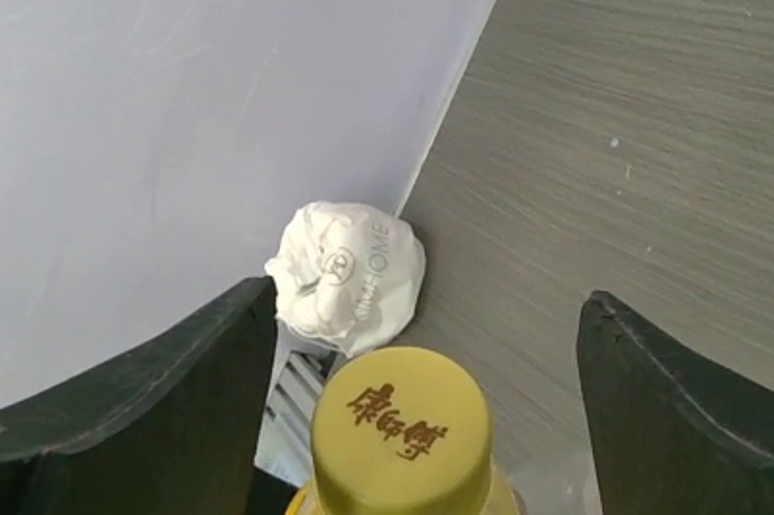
Please say distance from gripper finger tip until the yellow cap @ (x=402, y=442). (in mm) Just the number.
=> 33
